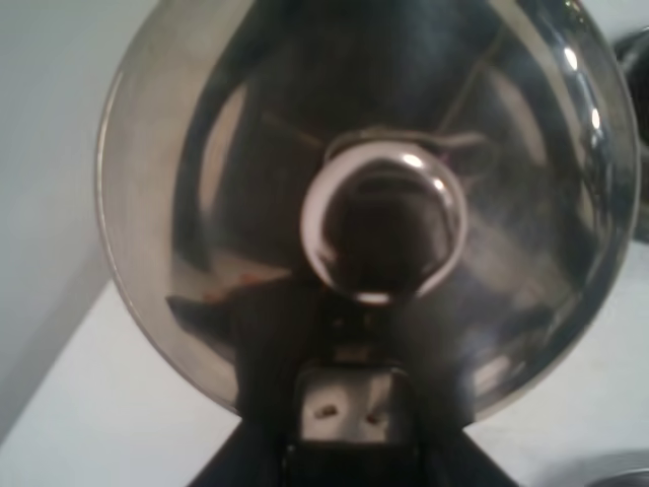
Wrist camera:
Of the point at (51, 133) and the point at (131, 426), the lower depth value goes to the point at (131, 426).
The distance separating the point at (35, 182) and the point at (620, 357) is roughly 31 cm.
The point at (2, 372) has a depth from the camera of 33 cm.
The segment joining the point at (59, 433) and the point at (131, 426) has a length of 4 cm.
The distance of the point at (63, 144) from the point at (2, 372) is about 13 cm.
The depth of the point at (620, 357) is 24 cm.
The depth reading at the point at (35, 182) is 36 cm.
